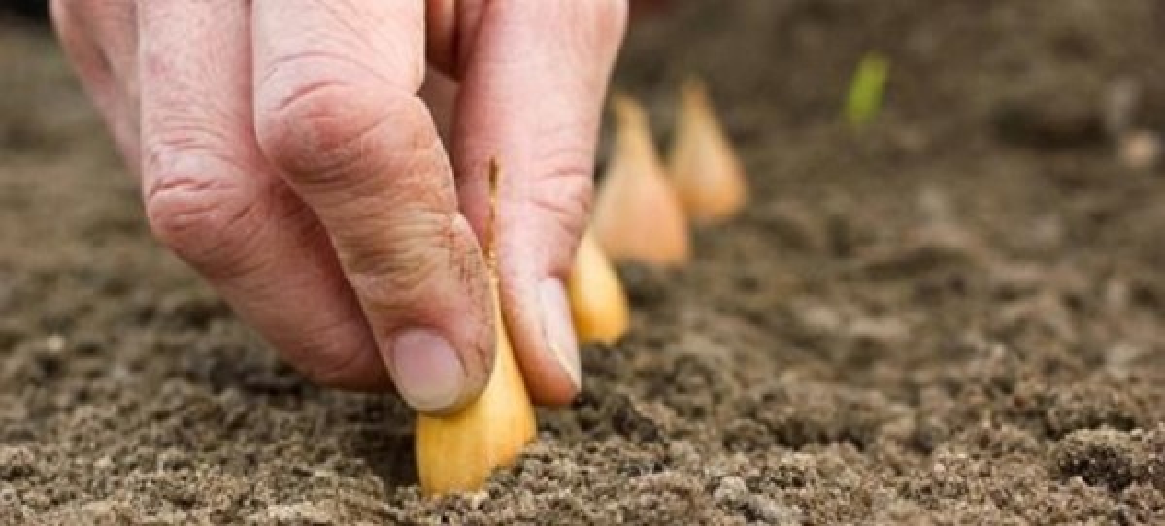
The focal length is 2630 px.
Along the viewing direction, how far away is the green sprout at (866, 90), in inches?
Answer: That's 23.8 in.
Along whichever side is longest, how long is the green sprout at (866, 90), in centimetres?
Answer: Maybe 1.8 cm.
